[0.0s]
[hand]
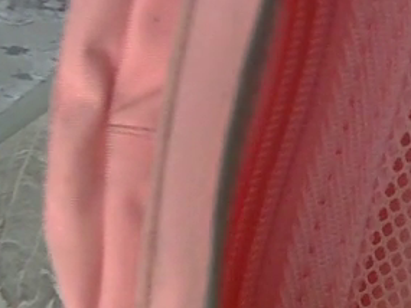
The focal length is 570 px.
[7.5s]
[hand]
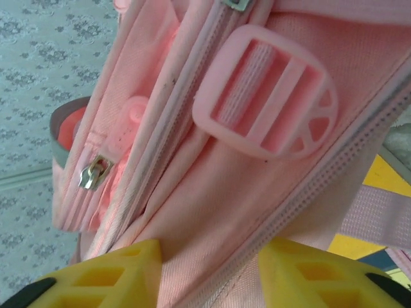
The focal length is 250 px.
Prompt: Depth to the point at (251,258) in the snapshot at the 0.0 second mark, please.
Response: 8.8 centimetres

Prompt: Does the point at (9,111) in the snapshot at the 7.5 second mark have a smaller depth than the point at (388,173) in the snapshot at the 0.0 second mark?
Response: No

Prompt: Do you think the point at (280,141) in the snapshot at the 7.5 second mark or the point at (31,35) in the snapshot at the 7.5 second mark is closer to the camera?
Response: The point at (280,141) in the snapshot at the 7.5 second mark

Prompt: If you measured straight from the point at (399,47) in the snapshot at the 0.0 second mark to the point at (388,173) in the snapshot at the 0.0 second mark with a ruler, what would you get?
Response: 1.8 centimetres

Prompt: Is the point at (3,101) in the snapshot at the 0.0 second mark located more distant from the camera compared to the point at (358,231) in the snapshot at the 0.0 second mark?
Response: Yes

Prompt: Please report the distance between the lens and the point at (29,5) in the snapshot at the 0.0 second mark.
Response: 28.0 centimetres

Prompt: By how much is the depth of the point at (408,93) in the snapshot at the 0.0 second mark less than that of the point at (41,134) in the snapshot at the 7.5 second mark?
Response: 58.7 centimetres

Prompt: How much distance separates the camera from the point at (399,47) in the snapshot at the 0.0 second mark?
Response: 7.9 centimetres

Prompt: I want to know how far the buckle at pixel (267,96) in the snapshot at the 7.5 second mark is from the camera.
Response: 7.1 centimetres

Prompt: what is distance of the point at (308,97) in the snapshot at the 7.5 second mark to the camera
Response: 6.8 centimetres

